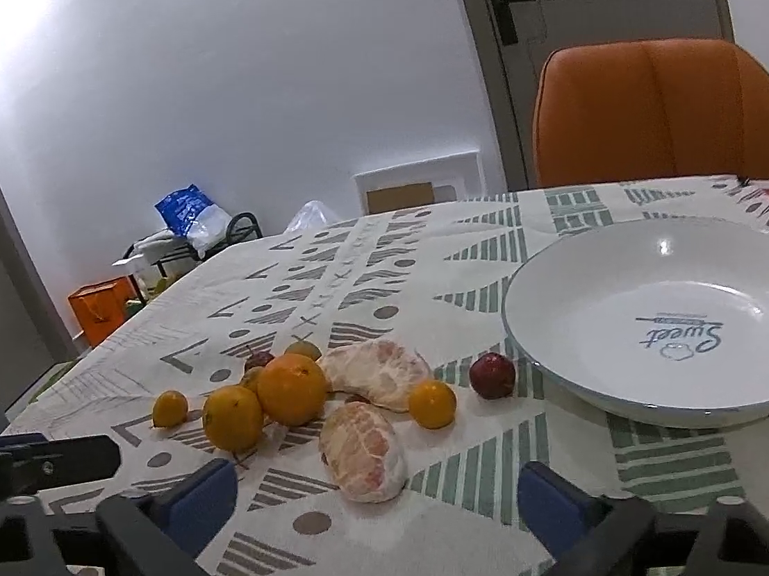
Question: Ignore everything else; how wide is the small orange fruit at 431,402?
Answer: 25 mm

Question: Depth of the small orange fruit at 431,402 from the viewer?
Answer: 266 mm

Question: 50 mm of clearance, enough for the red fruit at 493,374?
Answer: yes

Question: Estimate the distance that separates the red fruit at 493,374 and the white plate at 690,324.
Answer: 130 mm

